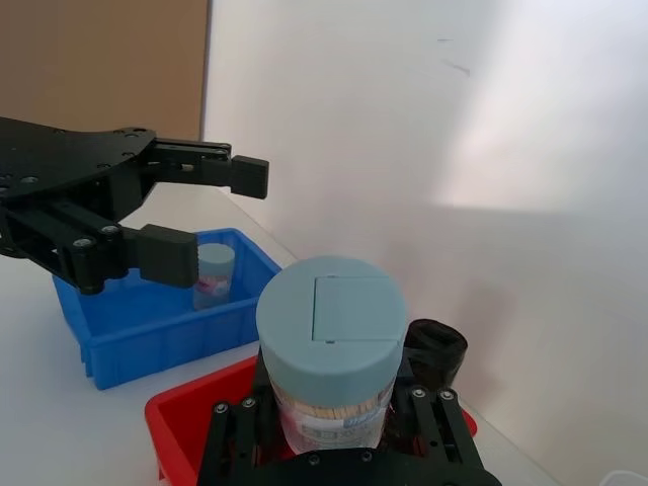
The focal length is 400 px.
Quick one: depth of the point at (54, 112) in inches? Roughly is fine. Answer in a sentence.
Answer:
Measured from the camera, the point at (54, 112) is 28 inches away.
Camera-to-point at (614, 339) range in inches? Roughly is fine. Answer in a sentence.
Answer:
The point at (614, 339) is at a depth of 14 inches.
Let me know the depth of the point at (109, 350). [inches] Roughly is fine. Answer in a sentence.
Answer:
The range from the camera to the point at (109, 350) is 15 inches.
